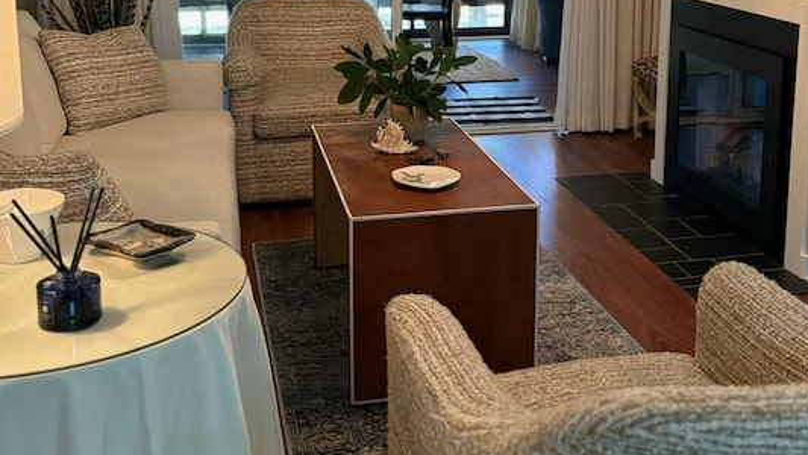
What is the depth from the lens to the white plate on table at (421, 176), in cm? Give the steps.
Edge pixels: (390, 178), (461, 178)
Physical size across the line of sight ≈ 20.5 cm
Size in the image = 461 - 390 = 71 px
Focal length ≈ 1050 px
Depth = focal length * physical size / size in the image = 1050 * 20.5 / 71 = 303.2 cm
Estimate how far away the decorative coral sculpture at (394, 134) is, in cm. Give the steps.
Edge pixels: (371, 146), (417, 146)
Physical size across the line of sight ≈ 14.8 cm
Size in the image = 417 - 371 = 46 px
Depth = focal length * physical size / size in the image = 1050 * 14.8 / 46 = 337.8 cm
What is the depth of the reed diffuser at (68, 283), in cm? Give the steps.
Edge pixels: (93, 186), (92, 326)
Physical size across the line of sight ≈ 22.2 cm
Size in the image = sqrt((93 - 92)^2 + (326 - 186)^2) = 140 px
Depth = focal length * physical size / size in the image = 1050 * 22.2 / 140 = 166.5 cm
